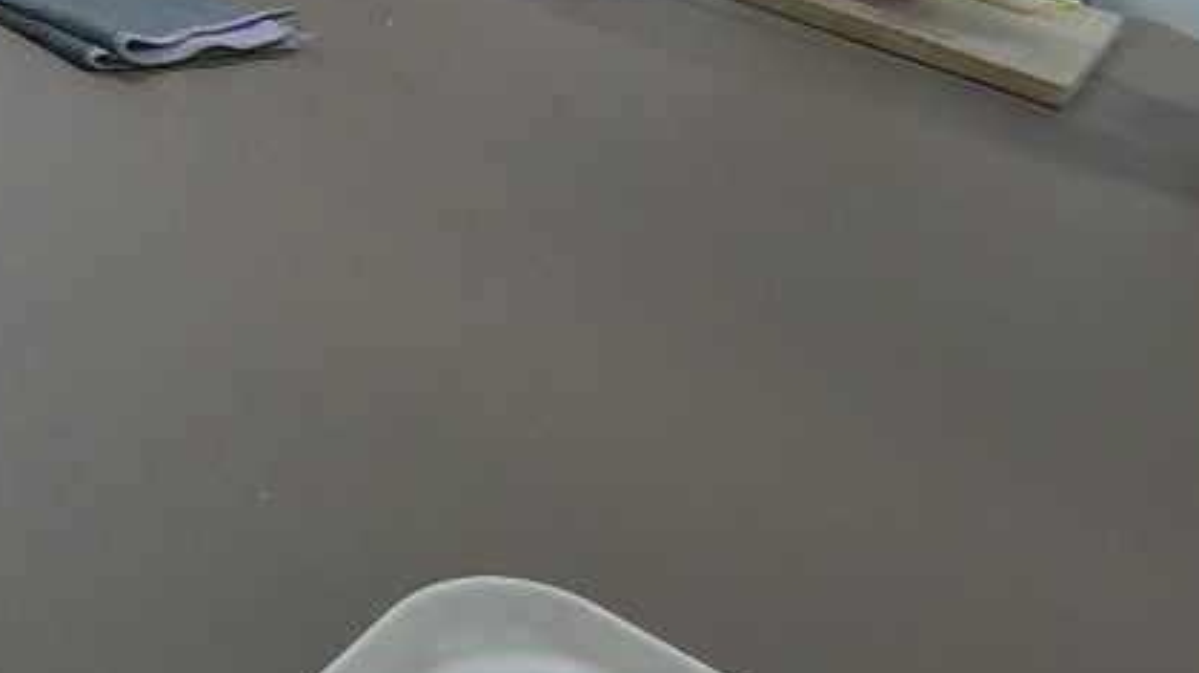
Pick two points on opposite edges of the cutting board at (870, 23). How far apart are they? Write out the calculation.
True size: about 25.6 cm
Edges: (742, 2), (1097, 61)
Apparent size = sqrt((1097 - 742)^2 + (61 - 2)^2) = 360 px
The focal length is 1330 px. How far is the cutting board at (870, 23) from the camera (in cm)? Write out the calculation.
Distance = focal length * true size / apparent size = 1330 * 25.6 / 360 = 94.6 cm
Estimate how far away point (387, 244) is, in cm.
47.7
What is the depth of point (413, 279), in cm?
45.8
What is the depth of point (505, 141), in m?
0.591
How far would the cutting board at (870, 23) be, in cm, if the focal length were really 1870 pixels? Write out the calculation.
Distance = focal length * true size / apparent size = 1870 * 25.6 / 360 = 133.0 cm
